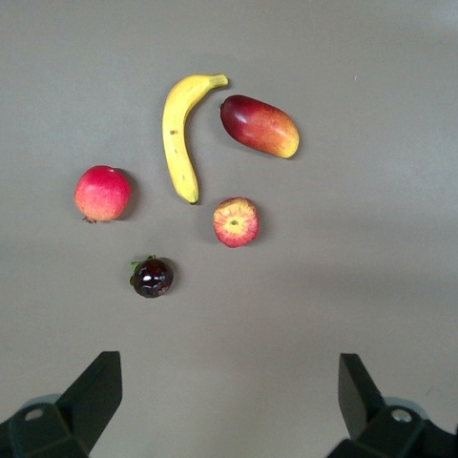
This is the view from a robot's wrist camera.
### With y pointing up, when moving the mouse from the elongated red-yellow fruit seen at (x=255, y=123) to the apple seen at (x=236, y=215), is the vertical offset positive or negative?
negative

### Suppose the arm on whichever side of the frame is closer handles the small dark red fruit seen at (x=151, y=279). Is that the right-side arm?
no

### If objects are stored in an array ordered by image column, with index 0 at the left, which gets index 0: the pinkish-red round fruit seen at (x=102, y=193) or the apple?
the pinkish-red round fruit

